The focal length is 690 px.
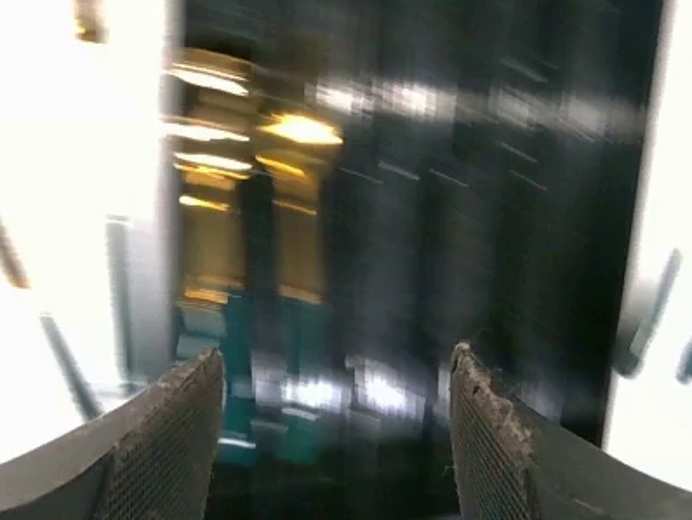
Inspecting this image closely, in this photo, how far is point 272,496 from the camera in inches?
12.24

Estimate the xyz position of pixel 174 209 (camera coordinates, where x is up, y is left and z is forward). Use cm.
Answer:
(2.1, 7.1, 28.8)

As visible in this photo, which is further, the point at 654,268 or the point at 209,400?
the point at 654,268

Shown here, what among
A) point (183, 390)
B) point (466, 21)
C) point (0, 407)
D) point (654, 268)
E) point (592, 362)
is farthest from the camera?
point (654, 268)

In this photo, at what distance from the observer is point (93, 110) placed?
0.890 ft

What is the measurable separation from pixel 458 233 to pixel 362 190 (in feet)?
0.174

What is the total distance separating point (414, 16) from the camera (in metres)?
0.298

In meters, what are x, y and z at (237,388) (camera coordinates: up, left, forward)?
(-0.058, 0.049, 0.308)

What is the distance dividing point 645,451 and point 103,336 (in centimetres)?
32.3

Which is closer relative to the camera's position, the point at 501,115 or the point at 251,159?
the point at 251,159

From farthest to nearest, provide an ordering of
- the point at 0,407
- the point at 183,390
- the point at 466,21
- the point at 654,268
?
the point at 654,268 → the point at 466,21 → the point at 0,407 → the point at 183,390

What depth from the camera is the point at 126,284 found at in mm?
290

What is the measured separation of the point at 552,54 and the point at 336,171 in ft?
0.385

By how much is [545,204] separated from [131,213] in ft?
0.635

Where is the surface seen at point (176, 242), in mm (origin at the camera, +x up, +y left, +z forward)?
(7, 71, 290)

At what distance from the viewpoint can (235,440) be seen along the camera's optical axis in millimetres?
312

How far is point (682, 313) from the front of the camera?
1.295ft

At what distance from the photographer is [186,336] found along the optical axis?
0.977 feet

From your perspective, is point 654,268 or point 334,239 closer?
point 334,239

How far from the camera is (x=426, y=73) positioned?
0.305 meters

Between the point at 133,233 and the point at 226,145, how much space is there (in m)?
0.054

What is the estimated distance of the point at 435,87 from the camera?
0.307 meters

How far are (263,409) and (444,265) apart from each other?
0.109m
